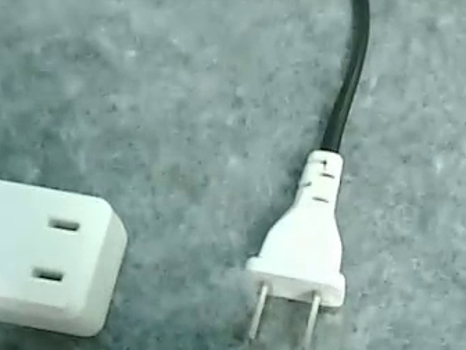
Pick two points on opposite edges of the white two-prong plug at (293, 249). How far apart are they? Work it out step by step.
Real size: about 1.9 cm
Edges: (259, 250), (341, 248)
Size in the image = sqrt((341 - 259)^2 + (250 - 248)^2) = 82 px
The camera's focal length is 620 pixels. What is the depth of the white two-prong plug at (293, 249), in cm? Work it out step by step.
Distance from the camera = focal length * real size / size in the image = 620 * 1.9 / 82 = 14.4 cm
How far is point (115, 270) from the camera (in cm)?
15.0
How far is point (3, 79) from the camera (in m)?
0.171
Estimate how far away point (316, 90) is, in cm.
17.4
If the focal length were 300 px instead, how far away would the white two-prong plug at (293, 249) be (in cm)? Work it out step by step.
Distance from the camera = focal length * real size / size in the image = 300 * 1.9 / 82 = 7.0 cm
